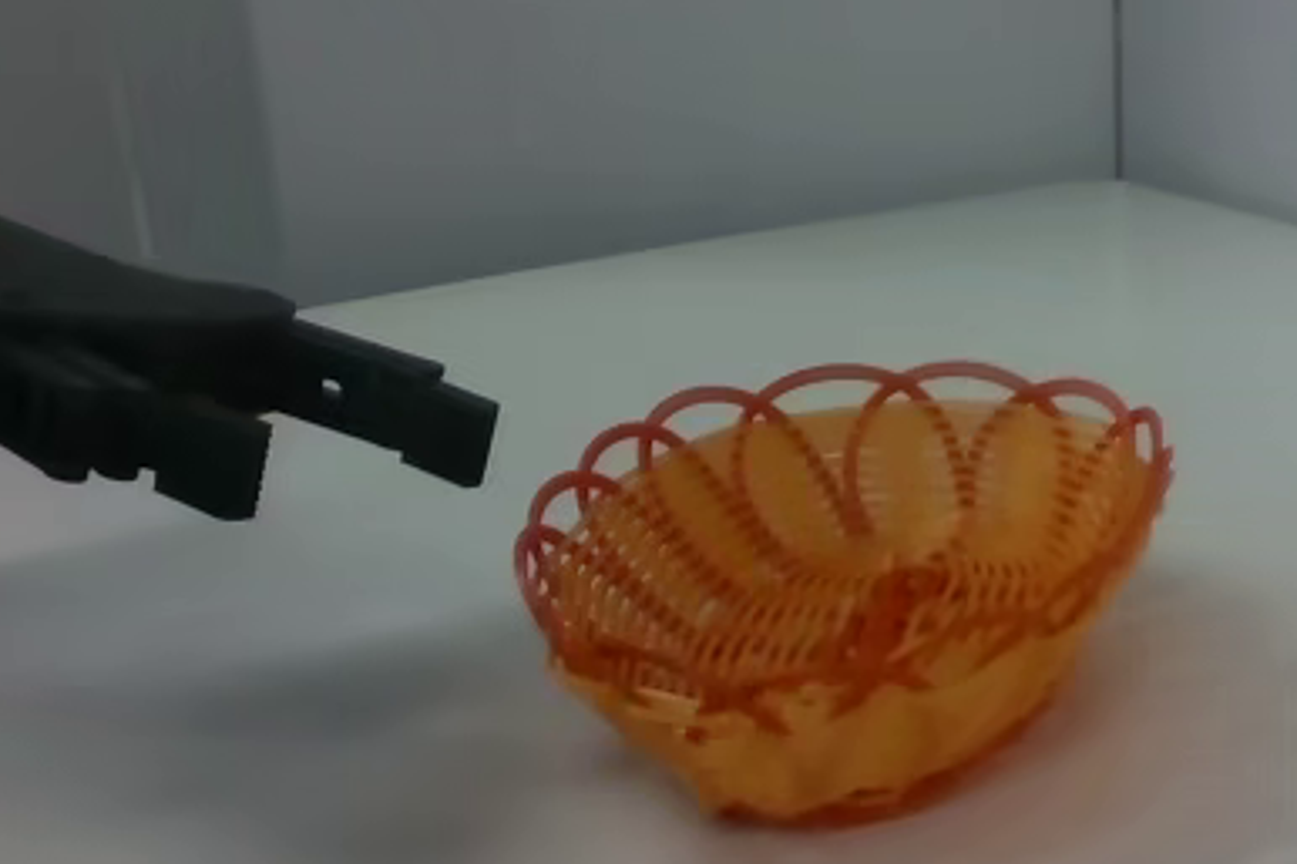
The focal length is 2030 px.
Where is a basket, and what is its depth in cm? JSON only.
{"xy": [814, 603], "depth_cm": 47.2}
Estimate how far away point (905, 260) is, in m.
0.853
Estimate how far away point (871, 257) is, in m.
0.864
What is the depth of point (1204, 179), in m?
0.922
